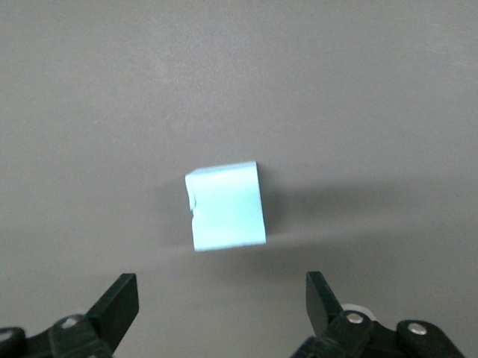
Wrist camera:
How much space is there between your fingertips and the blue block at (225, 193)? ~0.095 metres.
